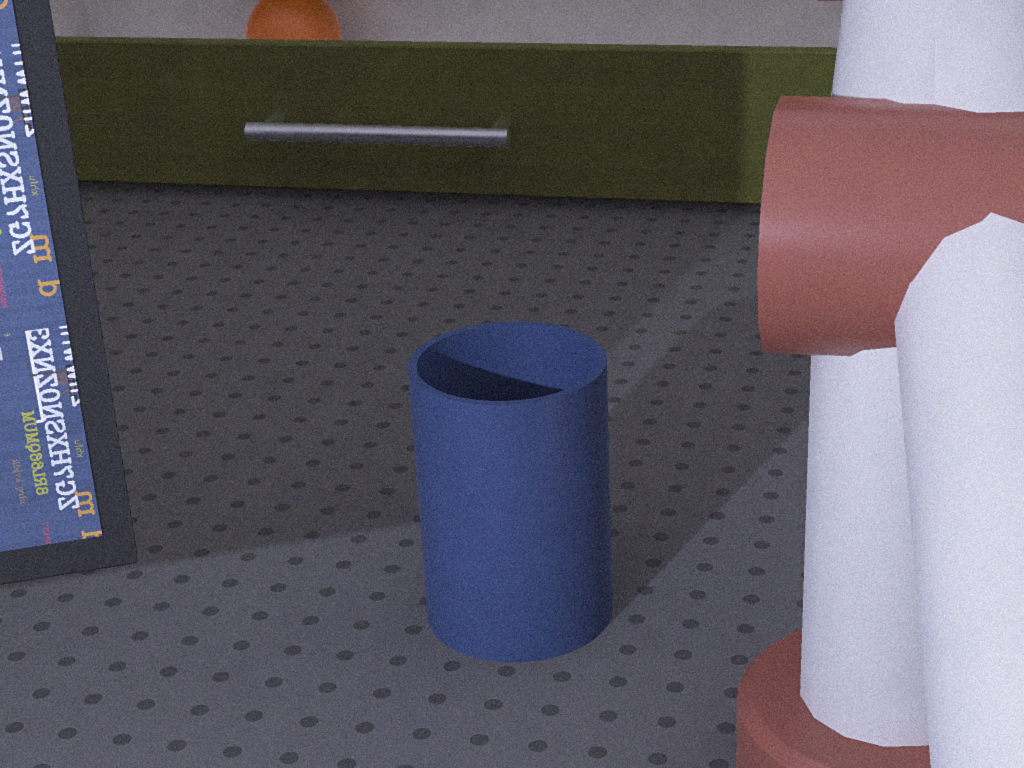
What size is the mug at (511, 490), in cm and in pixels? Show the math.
Real span ≈ 12.4 cm
Edge pixels: (505, 321), (518, 661)
Span in pixels = √((518 − 505)² + (661 − 321)²) = 340 px
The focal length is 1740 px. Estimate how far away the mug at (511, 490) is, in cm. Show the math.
Distance from the camera = focal length × real span ÷ span in pixels = 1740 × 12.4 ÷ 340 = 63.5 cm
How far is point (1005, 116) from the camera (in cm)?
45.2
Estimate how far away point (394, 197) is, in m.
1.09
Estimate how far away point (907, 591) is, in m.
0.49
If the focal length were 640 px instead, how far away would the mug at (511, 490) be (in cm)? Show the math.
Distance from the camera = focal length × real span ÷ span in pixels = 640 × 12.4 ÷ 340 = 23.3 cm
